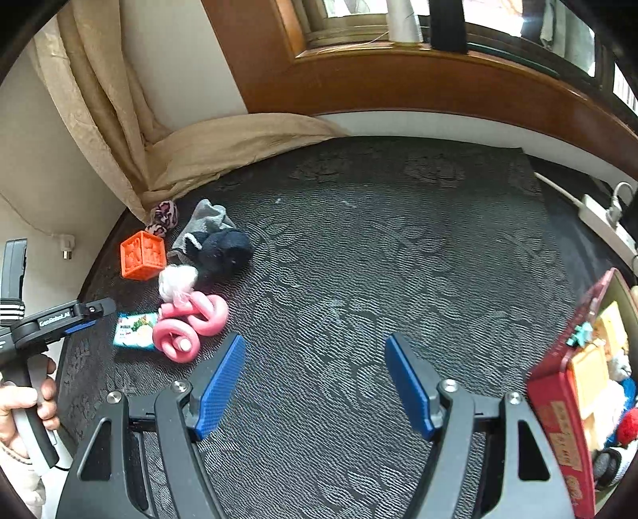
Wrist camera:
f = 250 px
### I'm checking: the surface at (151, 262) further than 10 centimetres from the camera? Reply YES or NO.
YES.

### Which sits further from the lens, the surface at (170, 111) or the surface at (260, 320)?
The surface at (170, 111).

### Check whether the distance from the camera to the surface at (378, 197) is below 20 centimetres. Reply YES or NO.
NO.

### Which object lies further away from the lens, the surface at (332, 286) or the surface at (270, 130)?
The surface at (270, 130).

